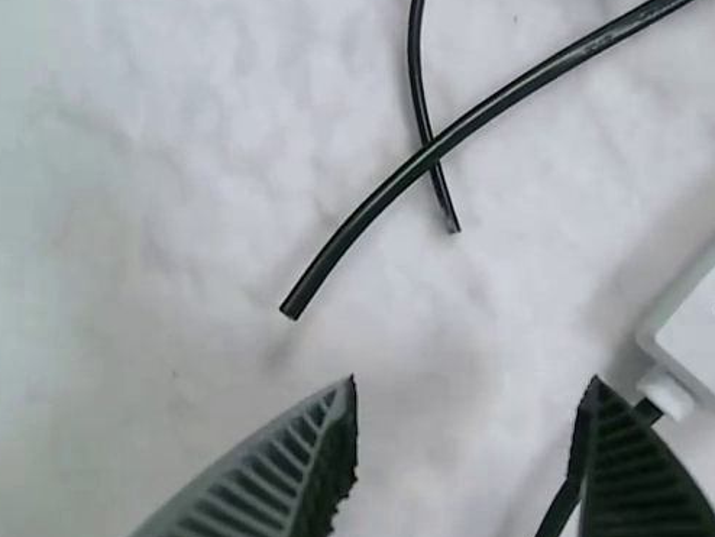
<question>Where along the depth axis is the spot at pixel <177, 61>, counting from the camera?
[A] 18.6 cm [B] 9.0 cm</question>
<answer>A</answer>
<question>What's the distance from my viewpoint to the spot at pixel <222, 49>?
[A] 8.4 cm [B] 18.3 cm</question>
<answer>B</answer>
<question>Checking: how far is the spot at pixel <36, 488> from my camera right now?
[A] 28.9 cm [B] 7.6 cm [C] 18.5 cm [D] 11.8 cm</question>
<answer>C</answer>
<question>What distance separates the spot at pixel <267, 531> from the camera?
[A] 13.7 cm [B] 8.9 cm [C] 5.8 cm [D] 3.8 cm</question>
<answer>B</answer>
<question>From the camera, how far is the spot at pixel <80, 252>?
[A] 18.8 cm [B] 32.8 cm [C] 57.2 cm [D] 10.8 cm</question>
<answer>A</answer>
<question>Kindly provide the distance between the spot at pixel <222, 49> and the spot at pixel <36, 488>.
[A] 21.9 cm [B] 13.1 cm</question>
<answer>B</answer>
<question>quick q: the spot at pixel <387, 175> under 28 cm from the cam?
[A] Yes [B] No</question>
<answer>A</answer>
